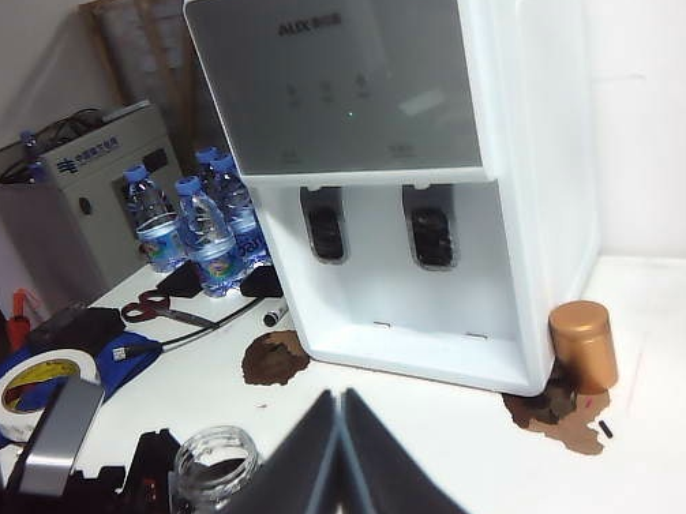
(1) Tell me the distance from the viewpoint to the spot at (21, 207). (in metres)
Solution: 2.00m
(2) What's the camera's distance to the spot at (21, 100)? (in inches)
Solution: 84in
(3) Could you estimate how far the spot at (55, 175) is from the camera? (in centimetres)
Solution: 180cm
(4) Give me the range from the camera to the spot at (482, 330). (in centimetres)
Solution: 58cm
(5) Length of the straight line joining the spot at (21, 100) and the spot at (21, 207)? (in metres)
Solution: 0.42m
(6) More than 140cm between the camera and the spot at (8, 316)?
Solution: Yes
